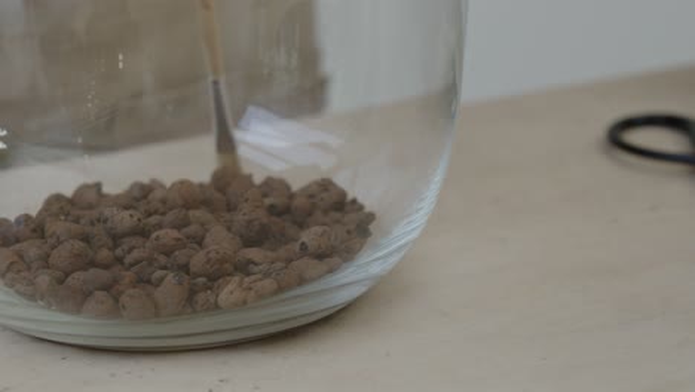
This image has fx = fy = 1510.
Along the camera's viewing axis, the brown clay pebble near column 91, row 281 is 49.1cm out.
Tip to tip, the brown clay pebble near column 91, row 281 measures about 1.6cm.
